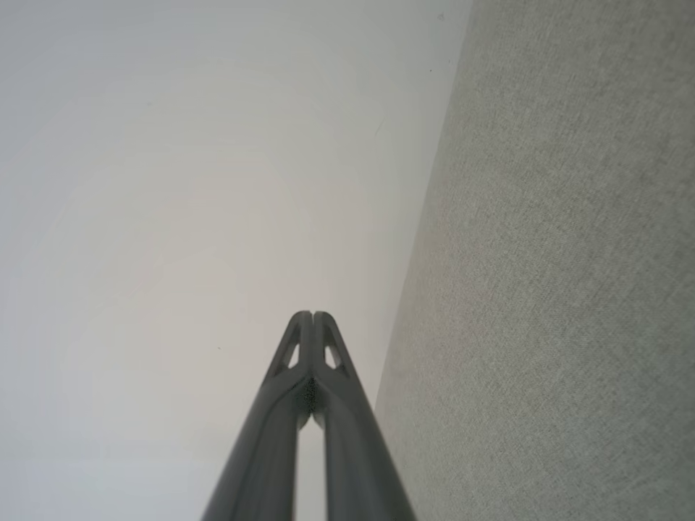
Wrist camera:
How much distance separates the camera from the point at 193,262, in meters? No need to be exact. 0.63 m
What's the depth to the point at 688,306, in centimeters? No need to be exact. 12 cm
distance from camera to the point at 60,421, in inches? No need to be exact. 29 in
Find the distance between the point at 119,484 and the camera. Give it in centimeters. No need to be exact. 84 cm
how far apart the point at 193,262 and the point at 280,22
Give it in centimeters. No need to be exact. 40 cm
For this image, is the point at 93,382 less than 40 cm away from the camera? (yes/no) no
